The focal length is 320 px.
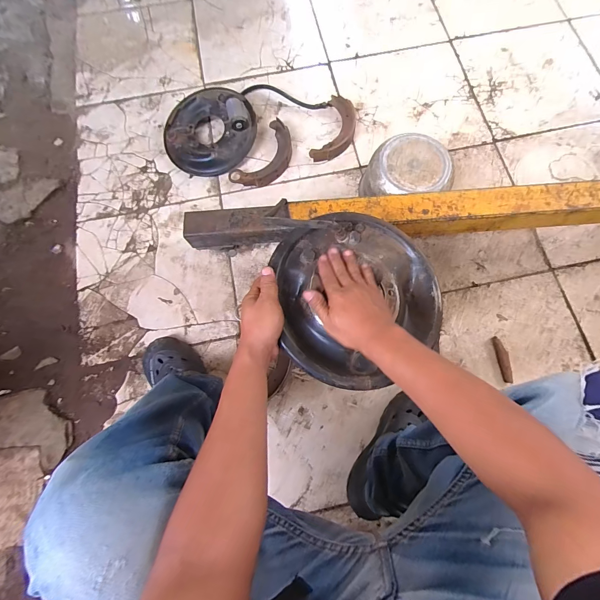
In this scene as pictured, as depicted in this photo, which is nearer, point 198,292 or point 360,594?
point 360,594

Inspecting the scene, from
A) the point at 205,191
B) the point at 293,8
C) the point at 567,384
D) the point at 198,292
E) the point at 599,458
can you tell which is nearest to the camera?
the point at 599,458

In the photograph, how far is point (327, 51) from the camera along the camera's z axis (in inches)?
39.55

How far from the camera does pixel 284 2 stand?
105.2cm

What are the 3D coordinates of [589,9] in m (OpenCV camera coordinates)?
(0.970, -0.972, 1.012)

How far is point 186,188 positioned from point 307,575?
88.6cm

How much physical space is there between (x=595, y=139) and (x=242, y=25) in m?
1.138

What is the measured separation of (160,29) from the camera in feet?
3.410

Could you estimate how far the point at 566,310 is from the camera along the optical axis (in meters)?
0.763

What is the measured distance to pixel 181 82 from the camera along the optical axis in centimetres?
97.7

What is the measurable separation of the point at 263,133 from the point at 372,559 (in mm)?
968

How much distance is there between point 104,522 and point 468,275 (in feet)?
2.722

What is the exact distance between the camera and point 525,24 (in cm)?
98.9

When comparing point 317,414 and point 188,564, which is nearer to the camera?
point 188,564

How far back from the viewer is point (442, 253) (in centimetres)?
80.8

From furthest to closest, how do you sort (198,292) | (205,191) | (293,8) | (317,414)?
(293,8) → (205,191) → (198,292) → (317,414)

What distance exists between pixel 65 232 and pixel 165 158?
1.083 ft

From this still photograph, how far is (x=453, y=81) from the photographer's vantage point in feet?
3.116

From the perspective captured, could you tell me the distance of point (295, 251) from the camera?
482 millimetres

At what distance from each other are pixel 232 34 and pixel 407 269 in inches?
41.15

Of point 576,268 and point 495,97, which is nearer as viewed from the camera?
point 576,268

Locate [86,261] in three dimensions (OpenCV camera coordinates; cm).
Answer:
(-54.6, -9.9, 83.0)

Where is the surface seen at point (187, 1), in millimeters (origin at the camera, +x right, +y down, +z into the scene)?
(-383, -1030, 1089)
